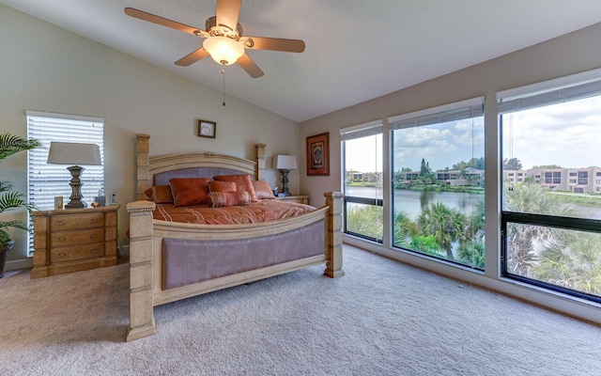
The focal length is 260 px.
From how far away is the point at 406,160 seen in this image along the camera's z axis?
3.53 metres

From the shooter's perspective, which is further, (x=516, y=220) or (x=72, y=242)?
(x=72, y=242)

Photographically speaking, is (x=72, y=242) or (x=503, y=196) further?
(x=72, y=242)

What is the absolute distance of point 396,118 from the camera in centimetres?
348

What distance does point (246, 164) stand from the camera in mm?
4766

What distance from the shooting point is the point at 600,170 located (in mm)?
2088

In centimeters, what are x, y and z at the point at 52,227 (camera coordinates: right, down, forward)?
(-292, 46, 301)

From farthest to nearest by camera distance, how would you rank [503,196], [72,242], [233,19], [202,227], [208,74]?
1. [208,74]
2. [72,242]
3. [503,196]
4. [202,227]
5. [233,19]

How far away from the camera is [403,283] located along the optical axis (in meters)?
2.80

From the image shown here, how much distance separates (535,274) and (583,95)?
1639 mm

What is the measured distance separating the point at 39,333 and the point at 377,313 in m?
2.60

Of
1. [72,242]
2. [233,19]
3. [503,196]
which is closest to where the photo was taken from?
[233,19]

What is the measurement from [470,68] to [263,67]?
249 centimetres

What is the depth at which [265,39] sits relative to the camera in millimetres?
2102

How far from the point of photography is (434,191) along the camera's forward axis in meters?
3.25

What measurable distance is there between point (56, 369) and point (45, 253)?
83.7 inches

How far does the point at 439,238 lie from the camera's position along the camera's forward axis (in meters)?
3.21

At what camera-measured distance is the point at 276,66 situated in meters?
3.43

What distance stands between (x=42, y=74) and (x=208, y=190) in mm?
2560

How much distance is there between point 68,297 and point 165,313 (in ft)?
3.67

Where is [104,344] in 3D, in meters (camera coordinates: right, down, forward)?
(-1.35, 1.08, 1.77)

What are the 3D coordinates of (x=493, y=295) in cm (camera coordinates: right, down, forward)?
(190, 106, 252)

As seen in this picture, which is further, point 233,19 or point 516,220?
point 516,220
